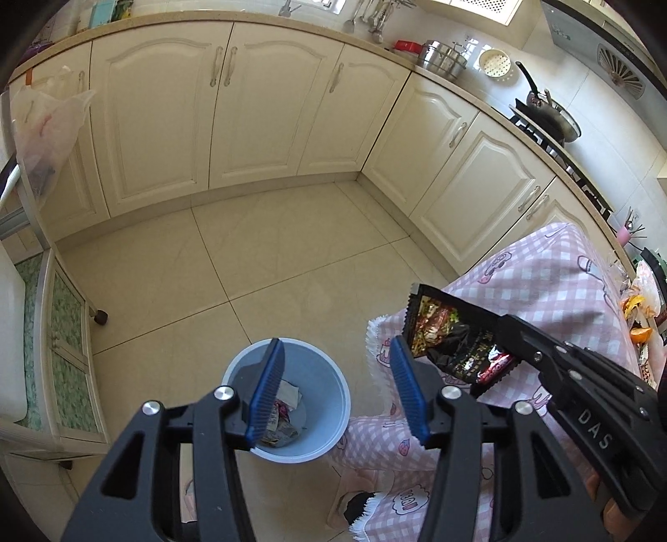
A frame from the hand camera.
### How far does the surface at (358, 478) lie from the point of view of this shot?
approximately 54.0 centimetres

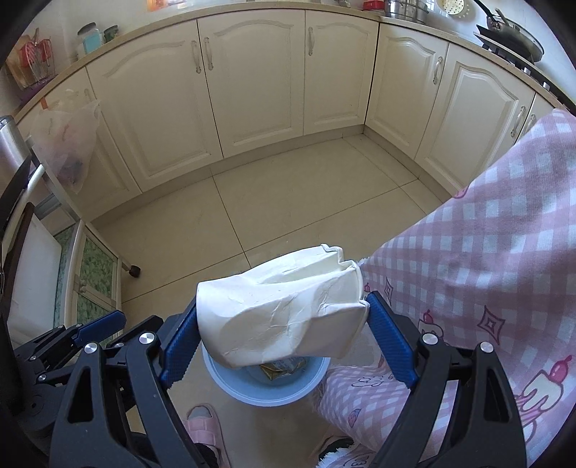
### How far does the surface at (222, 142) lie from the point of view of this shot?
approximately 91.5 centimetres

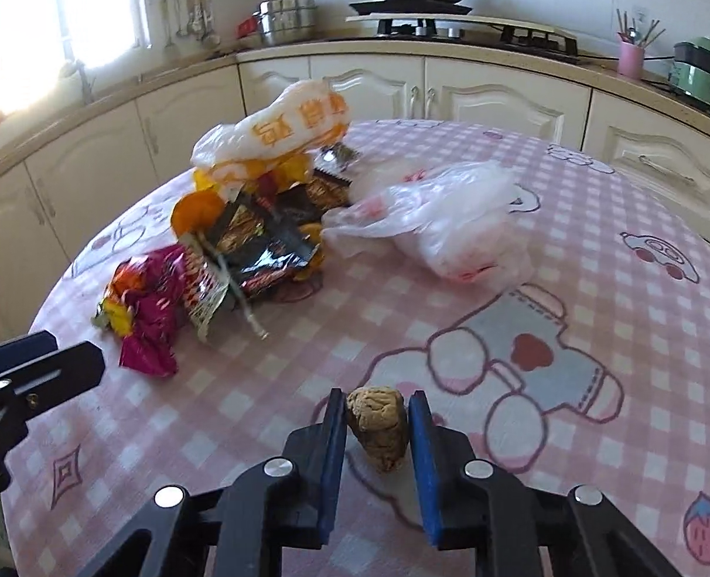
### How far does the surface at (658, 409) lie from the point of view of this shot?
approximately 11.2 centimetres

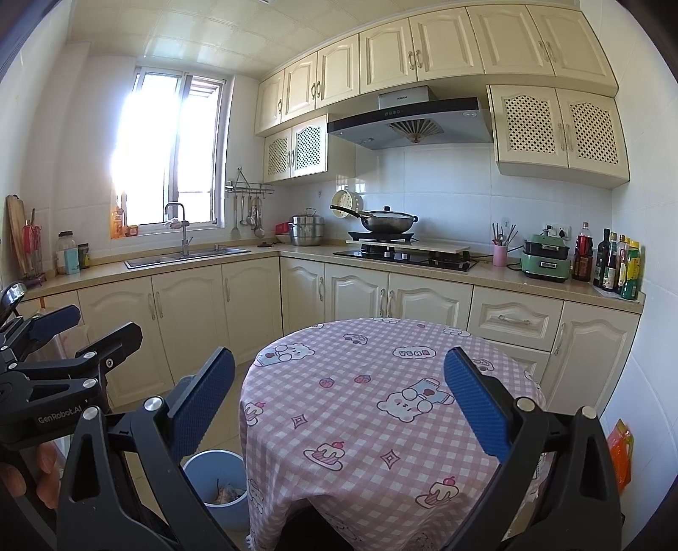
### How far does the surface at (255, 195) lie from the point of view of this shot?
approximately 211.7 centimetres

